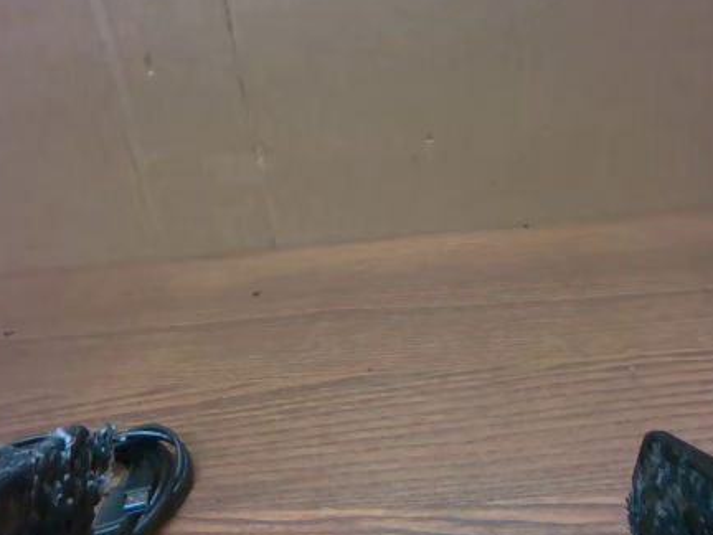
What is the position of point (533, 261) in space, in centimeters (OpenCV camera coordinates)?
(17.9, -0.6, 53.3)

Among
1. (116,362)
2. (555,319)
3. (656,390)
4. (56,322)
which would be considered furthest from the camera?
(56,322)

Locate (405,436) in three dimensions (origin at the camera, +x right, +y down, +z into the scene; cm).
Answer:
(3.2, 11.0, 34.7)

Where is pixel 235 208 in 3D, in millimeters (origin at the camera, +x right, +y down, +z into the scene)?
(-143, -70, 641)

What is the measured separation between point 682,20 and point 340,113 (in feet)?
1.161

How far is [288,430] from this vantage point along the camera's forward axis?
0.370 m

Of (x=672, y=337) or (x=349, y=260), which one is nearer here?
(x=672, y=337)

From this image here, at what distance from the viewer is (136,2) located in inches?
21.79

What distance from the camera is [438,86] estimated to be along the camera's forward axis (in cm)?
55.9

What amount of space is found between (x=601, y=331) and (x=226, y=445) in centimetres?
29.3

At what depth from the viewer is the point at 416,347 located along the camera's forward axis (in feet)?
1.419

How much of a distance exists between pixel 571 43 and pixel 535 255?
217 mm

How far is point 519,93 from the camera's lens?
21.78 inches

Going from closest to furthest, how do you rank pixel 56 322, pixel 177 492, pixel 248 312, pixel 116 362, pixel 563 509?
1. pixel 563 509
2. pixel 177 492
3. pixel 116 362
4. pixel 248 312
5. pixel 56 322

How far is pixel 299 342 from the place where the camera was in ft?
1.519

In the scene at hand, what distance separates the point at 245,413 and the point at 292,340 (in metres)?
0.090

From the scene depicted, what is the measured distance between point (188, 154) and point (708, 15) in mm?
561

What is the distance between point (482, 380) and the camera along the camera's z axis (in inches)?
15.16

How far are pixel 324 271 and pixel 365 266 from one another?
0.146 feet

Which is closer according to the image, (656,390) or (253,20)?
(656,390)

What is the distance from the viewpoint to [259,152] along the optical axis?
609 millimetres

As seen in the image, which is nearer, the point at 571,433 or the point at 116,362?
the point at 571,433

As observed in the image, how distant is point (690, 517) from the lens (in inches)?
3.04
